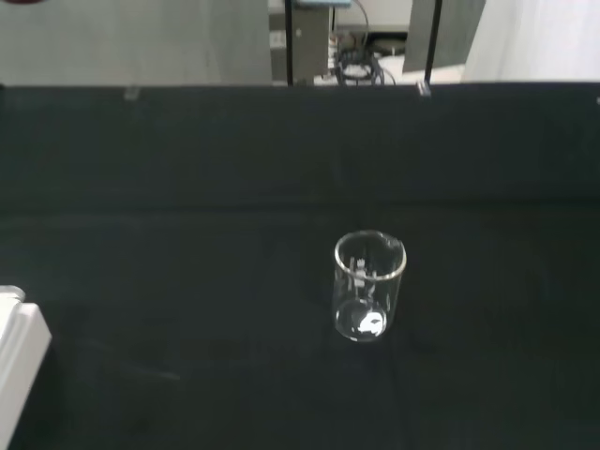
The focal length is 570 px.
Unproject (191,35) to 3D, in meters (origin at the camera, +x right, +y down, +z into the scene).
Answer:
(-0.374, -0.646, 1.946)

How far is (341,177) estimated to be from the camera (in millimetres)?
836

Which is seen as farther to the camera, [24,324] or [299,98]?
[299,98]

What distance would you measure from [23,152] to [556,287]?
76.8cm

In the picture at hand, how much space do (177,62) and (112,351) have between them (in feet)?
5.170

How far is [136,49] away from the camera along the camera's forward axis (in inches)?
76.46

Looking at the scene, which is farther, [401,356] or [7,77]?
[7,77]

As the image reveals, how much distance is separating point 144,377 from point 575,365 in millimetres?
438

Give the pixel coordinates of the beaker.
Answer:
(367,298)

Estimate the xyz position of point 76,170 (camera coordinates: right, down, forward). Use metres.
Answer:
(-0.330, -0.082, 0.842)

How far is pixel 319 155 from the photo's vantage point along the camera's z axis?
88.0 centimetres

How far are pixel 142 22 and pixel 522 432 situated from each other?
176.3cm

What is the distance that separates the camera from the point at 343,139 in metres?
0.914

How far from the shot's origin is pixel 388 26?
293.7 centimetres

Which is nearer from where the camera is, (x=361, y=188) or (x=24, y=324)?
(x=24, y=324)

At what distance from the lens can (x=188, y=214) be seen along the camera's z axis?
77.0cm

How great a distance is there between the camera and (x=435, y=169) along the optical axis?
0.855 m

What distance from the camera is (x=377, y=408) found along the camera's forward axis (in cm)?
55.4
